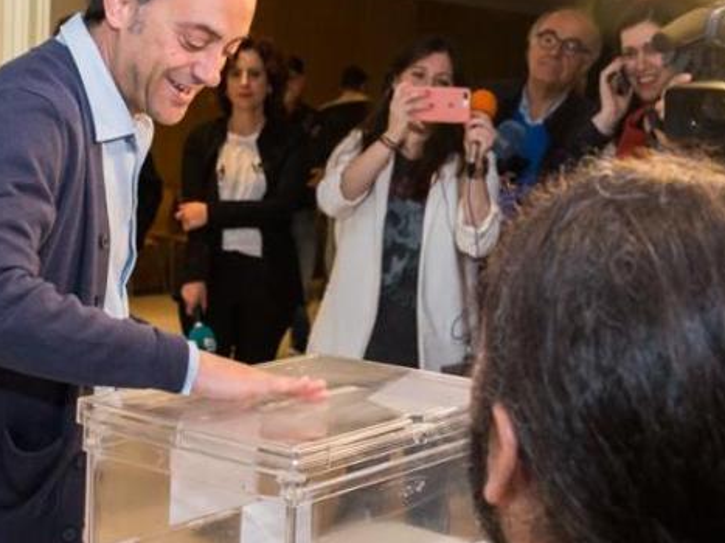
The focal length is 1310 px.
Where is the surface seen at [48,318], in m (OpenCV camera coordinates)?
(-0.30, 0.05, 1.27)

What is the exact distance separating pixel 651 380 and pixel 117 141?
1.05 meters

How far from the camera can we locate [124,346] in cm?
129

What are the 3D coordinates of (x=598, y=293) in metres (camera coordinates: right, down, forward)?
(0.12, 0.01, 0.65)

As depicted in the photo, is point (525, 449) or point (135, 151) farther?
point (135, 151)

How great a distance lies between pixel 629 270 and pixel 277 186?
11.2 ft

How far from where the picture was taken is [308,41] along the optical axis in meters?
9.90

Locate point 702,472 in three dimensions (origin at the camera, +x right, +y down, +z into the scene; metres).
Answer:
(0.17, 0.10, 0.64)

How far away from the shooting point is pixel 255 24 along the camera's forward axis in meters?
9.35

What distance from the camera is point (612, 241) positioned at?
2.16 ft

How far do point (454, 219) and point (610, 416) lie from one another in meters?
2.37

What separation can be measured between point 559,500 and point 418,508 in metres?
0.69

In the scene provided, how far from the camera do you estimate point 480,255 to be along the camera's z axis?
293cm

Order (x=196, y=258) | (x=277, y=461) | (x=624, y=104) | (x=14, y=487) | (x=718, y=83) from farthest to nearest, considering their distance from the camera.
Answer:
(x=196, y=258) > (x=624, y=104) > (x=718, y=83) > (x=14, y=487) > (x=277, y=461)

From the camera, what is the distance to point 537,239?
0.69 meters

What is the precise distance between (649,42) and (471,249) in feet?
1.97

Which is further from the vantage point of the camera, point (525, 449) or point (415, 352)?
point (415, 352)

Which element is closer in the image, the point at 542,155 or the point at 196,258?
the point at 542,155

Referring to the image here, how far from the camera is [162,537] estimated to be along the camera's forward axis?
133 cm

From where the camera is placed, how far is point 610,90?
112 inches

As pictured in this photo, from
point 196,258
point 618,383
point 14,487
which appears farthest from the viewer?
point 196,258

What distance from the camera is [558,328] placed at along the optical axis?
2.16ft

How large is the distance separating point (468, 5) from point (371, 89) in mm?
1313
